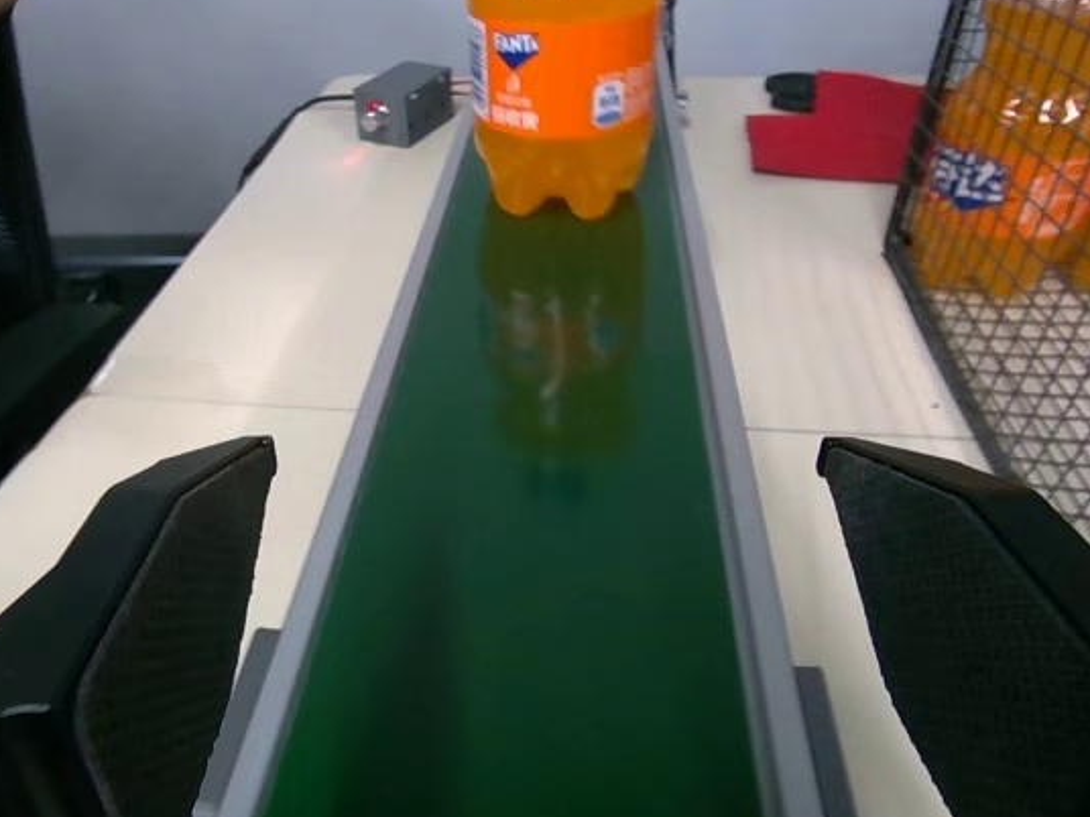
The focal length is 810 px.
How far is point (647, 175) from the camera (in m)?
0.314
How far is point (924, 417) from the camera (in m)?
0.300
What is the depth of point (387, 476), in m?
0.192
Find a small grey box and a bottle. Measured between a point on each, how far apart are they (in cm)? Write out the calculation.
Small grey box: pixel (403, 102), depth ≈ 52.6 cm
Bottle: pixel (566, 55), depth ≈ 25.8 cm
Gap in the image plane ≈ 11.2 cm
Depth gap = 52.6 − 25.8 = 26.8 cm
Distance = √(gap in the image plane² + depth gap²) = √(11.2² + 26.8²) = 29.0 cm
